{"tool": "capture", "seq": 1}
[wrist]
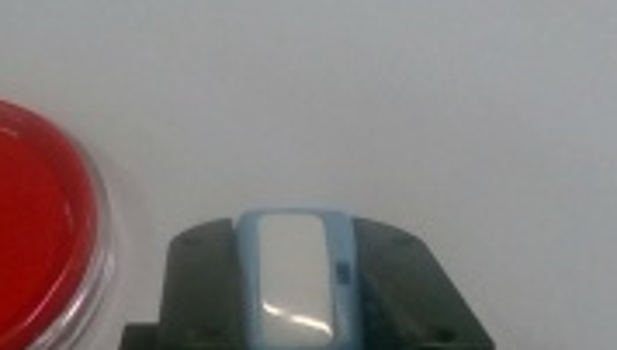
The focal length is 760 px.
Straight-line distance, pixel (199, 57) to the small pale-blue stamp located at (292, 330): 134 millimeters.
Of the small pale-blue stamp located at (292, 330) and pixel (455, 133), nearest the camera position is the small pale-blue stamp located at (292, 330).
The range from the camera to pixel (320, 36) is 216 millimeters.
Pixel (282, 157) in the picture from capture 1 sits 187 millimeters from the camera.
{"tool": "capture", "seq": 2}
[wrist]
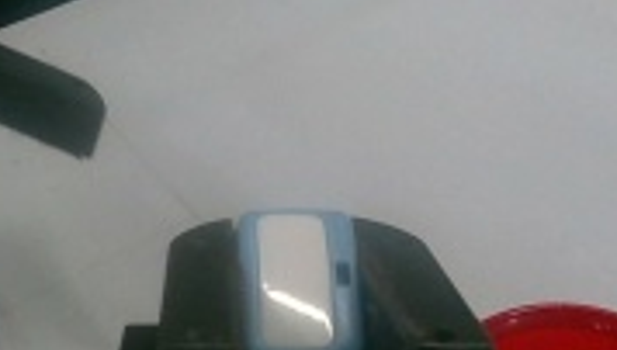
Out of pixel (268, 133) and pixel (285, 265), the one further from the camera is pixel (268, 133).
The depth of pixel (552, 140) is 319 millimeters.
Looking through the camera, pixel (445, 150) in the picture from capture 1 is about 191 millimeters away.
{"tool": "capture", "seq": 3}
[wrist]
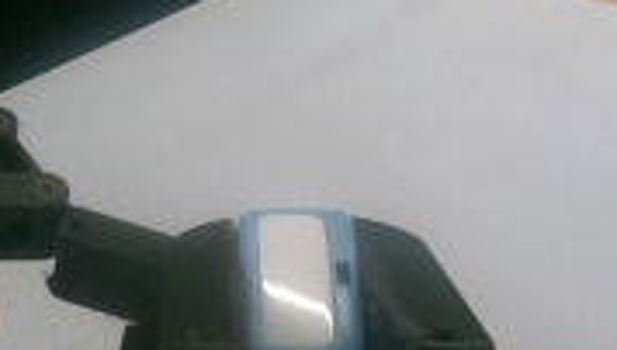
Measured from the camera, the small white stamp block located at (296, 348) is 87 millimeters away.
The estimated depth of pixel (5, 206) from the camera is 144 millimeters.
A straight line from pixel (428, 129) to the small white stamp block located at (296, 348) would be 284 millimeters long.
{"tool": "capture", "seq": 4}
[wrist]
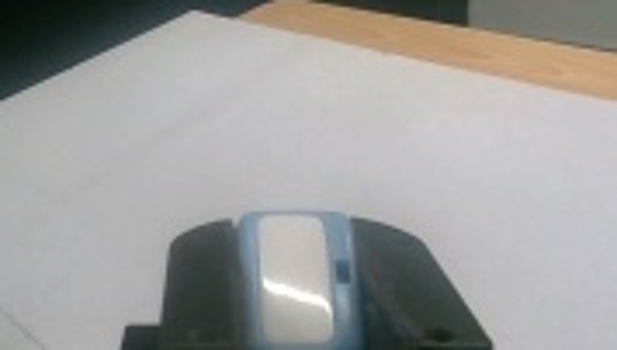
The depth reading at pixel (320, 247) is 93 millimeters.
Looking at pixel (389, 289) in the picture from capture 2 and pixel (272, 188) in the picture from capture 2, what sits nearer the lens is pixel (389, 289) in the picture from capture 2.
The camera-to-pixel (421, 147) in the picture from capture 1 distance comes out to 192 millimeters.
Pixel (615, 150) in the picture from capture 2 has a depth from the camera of 310 millimeters.
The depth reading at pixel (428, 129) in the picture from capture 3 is 363 millimeters.
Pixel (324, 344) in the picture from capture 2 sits 86 millimeters from the camera.
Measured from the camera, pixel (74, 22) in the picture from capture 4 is 730 millimeters away.
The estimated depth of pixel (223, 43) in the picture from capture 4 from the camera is 558 millimeters.
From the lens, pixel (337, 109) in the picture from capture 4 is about 447 millimeters away.
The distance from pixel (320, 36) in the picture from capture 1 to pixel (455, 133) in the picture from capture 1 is 48 millimeters.
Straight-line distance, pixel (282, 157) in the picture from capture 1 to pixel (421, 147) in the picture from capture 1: 34 millimeters.
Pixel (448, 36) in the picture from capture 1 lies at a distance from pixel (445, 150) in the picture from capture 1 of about 42 millimeters.
